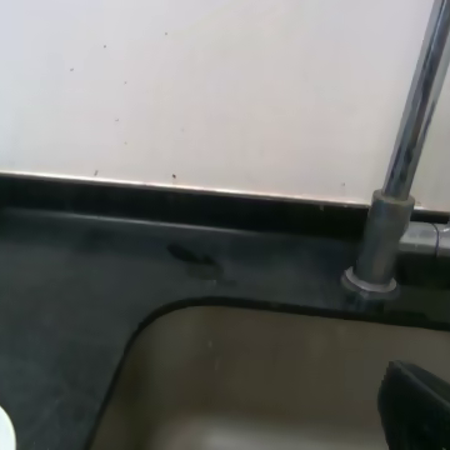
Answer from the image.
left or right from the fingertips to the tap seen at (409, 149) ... Right
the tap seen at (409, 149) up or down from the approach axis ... Down
